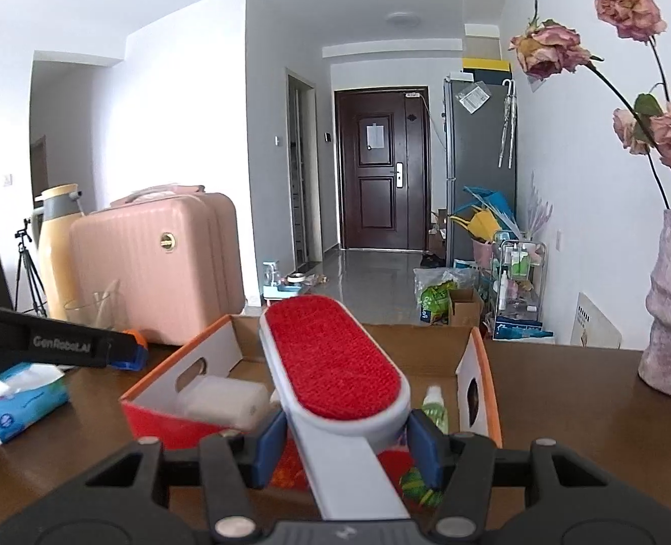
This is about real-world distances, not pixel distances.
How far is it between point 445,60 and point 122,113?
3.72m

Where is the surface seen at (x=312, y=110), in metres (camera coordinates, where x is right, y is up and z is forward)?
(-0.276, 1.898, 4.090)

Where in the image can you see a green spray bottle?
(434, 408)

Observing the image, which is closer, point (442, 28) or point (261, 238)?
point (261, 238)

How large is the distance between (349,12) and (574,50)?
12.523 feet

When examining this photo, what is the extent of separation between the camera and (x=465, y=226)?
268.7cm

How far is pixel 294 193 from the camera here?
12.504 feet

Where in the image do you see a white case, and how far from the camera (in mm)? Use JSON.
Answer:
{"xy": [225, 401], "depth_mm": 362}

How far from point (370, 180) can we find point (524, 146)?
261.6 centimetres

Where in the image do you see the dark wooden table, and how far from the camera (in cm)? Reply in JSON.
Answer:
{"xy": [599, 418], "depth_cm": 33.6}

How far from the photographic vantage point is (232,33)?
99.16 inches

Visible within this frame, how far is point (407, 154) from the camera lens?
4.61 metres

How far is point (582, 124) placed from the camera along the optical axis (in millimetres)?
1231

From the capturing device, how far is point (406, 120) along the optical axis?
14.783 ft

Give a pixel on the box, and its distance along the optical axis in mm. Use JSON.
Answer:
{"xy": [174, 373], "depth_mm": 388}

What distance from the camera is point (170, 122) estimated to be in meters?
2.86

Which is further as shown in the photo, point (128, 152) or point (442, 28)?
point (442, 28)

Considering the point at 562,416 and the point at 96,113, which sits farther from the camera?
the point at 96,113

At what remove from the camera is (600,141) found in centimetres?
107.1

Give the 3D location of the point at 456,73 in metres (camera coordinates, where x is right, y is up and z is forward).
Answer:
(0.957, 1.669, 2.665)

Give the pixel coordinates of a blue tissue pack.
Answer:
(23, 403)

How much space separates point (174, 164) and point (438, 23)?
119.84 inches
